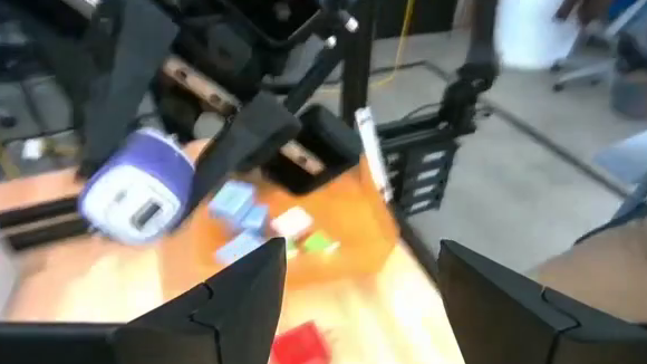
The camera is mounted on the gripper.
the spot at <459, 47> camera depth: 134.8 inches
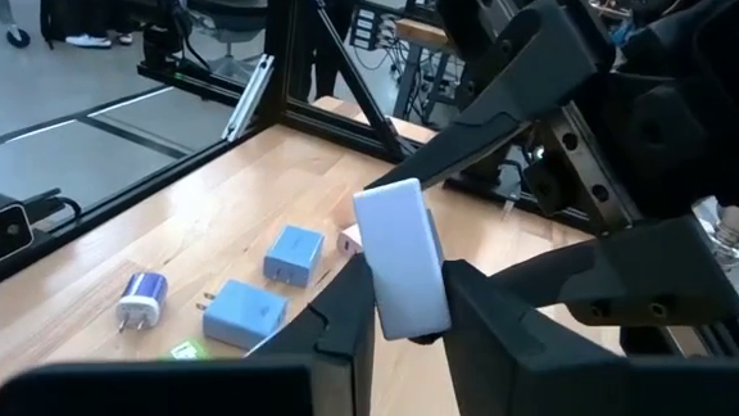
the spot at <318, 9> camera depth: 23.6 inches
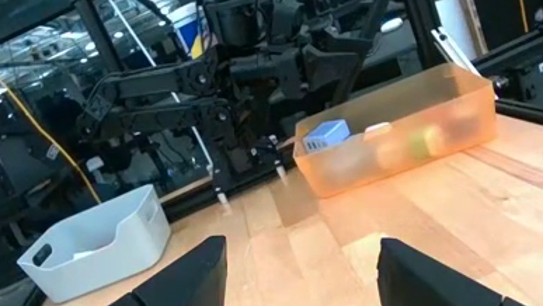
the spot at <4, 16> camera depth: 121.4 inches
